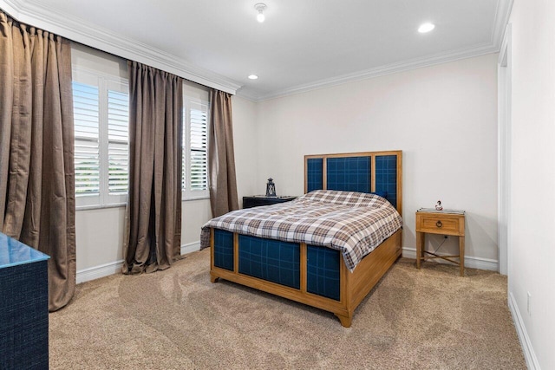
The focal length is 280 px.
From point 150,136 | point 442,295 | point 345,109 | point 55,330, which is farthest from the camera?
point 345,109

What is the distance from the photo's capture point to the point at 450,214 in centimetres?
310

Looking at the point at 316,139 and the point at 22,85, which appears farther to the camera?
the point at 316,139

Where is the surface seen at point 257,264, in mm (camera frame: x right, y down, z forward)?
(-180, 736, 2607)

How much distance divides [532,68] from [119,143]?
367 cm

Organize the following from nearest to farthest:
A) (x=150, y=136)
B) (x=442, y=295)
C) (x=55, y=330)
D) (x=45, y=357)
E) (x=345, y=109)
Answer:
1. (x=45, y=357)
2. (x=55, y=330)
3. (x=442, y=295)
4. (x=150, y=136)
5. (x=345, y=109)

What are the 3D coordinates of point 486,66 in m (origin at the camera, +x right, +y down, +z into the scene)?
(2.41, -1.37, 3.27)

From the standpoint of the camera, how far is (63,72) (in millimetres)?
2664

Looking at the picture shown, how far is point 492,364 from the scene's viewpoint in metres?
1.66

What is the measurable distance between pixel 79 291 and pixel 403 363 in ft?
9.35

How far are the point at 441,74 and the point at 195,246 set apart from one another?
404 centimetres

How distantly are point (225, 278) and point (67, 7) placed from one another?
286 centimetres

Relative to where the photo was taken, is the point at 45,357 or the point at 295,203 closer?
the point at 45,357

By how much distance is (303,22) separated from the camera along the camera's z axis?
2736 mm

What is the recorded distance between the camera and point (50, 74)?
8.42 ft

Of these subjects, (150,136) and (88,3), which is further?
(150,136)

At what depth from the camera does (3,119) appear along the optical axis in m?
2.28

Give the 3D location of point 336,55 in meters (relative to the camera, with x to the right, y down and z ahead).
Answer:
(0.73, -1.60, 3.50)

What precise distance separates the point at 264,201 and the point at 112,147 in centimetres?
222

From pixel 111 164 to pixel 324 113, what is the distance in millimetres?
3048

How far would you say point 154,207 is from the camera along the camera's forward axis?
11.1ft

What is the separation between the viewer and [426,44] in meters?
3.22

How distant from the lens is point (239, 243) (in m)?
2.74
